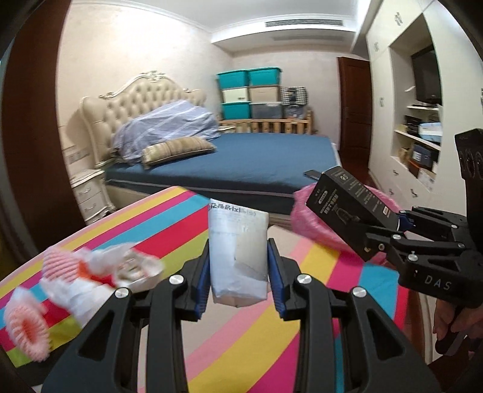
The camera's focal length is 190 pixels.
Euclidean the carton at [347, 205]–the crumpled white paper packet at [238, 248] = 10.0 cm
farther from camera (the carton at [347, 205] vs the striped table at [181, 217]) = the striped table
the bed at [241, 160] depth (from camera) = 116.5 cm
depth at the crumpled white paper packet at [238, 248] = 9.9 cm
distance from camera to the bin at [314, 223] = 28.9 cm
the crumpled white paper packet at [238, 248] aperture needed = 3.3 cm
